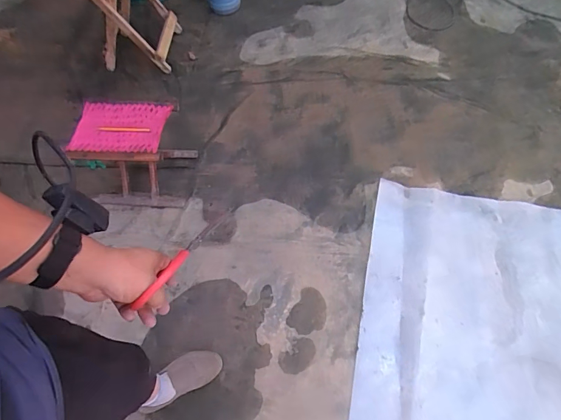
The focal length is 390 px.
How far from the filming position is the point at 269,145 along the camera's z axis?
4.948 feet

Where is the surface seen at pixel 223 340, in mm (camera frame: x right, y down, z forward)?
(-172, 392, 1168)

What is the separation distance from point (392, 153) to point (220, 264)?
0.736 metres

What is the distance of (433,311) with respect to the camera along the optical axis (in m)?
1.152

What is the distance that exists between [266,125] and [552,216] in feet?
3.413

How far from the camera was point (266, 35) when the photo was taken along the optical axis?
70.16 inches

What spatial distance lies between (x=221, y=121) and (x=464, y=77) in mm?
973

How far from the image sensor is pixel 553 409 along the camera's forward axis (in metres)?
1.024

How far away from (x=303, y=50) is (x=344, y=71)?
22.0 centimetres

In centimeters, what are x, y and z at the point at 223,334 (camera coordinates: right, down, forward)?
(-17.3, 37.7, 117.7)

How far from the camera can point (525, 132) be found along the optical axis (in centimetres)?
141.4

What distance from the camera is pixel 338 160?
144.9 centimetres

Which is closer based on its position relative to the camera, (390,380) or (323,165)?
(390,380)

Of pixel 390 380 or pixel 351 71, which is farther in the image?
pixel 351 71

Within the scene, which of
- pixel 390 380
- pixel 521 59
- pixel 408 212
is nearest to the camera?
pixel 390 380

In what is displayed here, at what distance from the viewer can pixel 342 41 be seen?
1.710m

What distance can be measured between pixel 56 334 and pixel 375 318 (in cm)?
88.9

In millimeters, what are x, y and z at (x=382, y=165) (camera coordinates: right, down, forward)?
(371, -162, 1414)

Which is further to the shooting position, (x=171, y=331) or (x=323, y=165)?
(x=323, y=165)

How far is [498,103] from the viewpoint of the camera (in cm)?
146.5

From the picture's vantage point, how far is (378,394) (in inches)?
42.01

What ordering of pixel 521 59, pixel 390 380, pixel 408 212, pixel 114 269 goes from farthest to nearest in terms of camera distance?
1. pixel 521 59
2. pixel 408 212
3. pixel 390 380
4. pixel 114 269

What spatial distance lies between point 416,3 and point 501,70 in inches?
18.69
